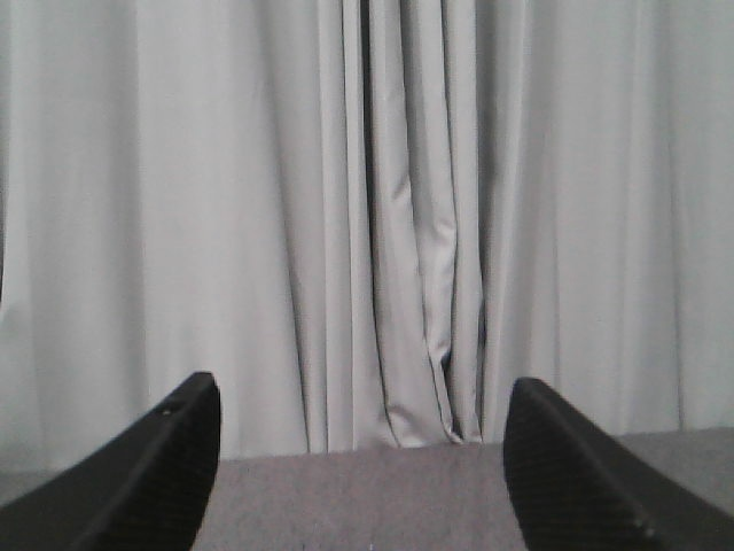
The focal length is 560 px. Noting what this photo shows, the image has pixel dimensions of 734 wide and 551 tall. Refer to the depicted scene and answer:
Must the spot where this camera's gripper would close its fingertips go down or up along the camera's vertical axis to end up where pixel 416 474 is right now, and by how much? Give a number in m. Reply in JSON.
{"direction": "down", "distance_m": 0.237}

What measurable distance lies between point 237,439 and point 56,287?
286 mm

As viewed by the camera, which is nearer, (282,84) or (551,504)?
(551,504)

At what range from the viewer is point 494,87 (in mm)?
728

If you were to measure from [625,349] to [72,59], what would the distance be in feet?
2.552

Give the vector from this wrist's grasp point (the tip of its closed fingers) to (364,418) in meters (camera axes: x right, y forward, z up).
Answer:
(-0.005, 0.624, -0.184)

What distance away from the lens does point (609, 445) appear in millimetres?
87

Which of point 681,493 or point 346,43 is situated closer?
point 681,493

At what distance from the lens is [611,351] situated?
79.6cm

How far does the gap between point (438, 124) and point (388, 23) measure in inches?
5.13

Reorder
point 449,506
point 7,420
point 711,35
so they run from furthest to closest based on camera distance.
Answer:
point 711,35 → point 7,420 → point 449,506

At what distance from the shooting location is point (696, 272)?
81.0cm

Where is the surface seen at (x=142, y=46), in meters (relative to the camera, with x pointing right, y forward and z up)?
(-0.264, 0.669, 0.241)

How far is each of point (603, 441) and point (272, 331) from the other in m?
0.644

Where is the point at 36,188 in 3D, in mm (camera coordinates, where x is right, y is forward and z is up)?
(-369, 634, 71)

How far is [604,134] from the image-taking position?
2.503 feet

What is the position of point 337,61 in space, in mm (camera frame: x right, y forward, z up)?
(-35, 664, 223)

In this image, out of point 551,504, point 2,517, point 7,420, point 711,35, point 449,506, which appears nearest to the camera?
point 2,517

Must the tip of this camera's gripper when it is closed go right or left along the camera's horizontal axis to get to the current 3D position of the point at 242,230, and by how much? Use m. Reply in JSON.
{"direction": "left", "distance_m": 0.151}

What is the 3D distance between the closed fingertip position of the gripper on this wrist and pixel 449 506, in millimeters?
578

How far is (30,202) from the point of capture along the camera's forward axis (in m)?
0.635

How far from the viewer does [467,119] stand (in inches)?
27.28

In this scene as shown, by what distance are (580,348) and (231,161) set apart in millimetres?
542

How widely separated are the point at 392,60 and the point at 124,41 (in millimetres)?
313

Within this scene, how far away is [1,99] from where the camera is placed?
0.626 m

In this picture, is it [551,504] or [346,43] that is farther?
[346,43]

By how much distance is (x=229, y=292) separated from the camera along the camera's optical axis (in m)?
0.694
